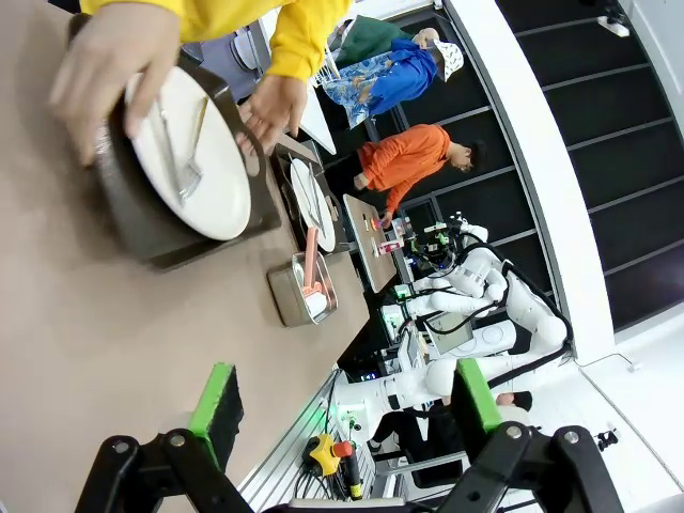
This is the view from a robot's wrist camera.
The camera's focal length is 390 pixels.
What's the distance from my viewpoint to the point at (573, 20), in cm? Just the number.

331.1

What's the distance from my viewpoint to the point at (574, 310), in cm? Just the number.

366.6

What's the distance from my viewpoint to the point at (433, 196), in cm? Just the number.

436.0

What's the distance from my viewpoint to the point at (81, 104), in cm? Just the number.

24.0

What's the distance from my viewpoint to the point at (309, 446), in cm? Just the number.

86.4

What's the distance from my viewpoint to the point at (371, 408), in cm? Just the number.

108.1

